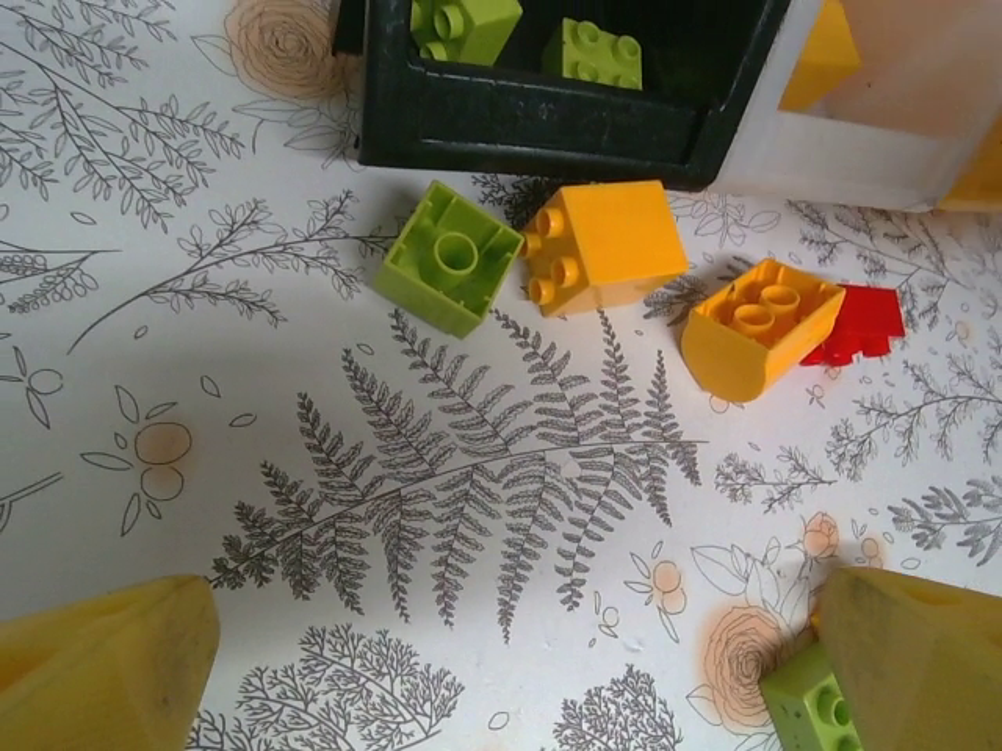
The real-world distance between the small red plastic brick at (868, 321) and the lime green plastic brick at (443, 273) is approximately 15.8 cm.
The real-world width of the lime green plastic brick at (443, 273) is close to 3.2 cm.
The straight-line distance between the black plastic bin at (512, 118) and the orange-yellow square brick at (603, 246) is 4.5 cm.
